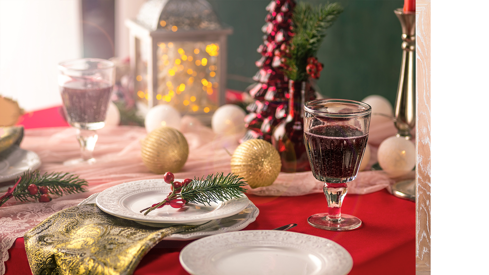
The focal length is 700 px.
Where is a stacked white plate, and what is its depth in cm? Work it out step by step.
Position in the image: (171, 216)
Opposite edges: (81, 202), (253, 220)
Size in pixels = sqrt((253 - 81)^2 + (220 - 202)^2) = 173 px
Real size: about 21.0 cm
Depth = focal length * real size / size in pixels = 700 * 21.0 / 173 = 85.0 cm
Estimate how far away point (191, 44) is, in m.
1.38
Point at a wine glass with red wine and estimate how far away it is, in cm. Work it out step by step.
Position in the image: (335, 153)
Opposite edges: (333, 230), (336, 99)
Size in pixels = sqrt((336 - 333)^2 + (230 - 99)^2) = 131 px
Real size: about 15.8 cm
Depth = focal length * real size / size in pixels = 700 * 15.8 / 131 = 84.4 cm
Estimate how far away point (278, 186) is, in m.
1.00
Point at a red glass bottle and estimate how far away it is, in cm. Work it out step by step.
Position in the image: (293, 130)
Opposite edges: (289, 172), (297, 82)
Size in pixels = sqrt((297 - 289)^2 + (172 - 82)^2) = 90 px
Real size: about 13.8 cm
Depth = focal length * real size / size in pixels = 700 * 13.8 / 90 = 107.3 cm
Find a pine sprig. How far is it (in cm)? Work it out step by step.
Position in the image: (204, 191)
Opposite edges: (140, 211), (244, 181)
Size in pixels = sqrt((244 - 140)^2 + (211 - 181)^2) = 108 px
Real size: about 13.2 cm
Depth = focal length * real size / size in pixels = 700 * 13.2 / 108 = 85.6 cm
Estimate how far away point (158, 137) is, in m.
1.06
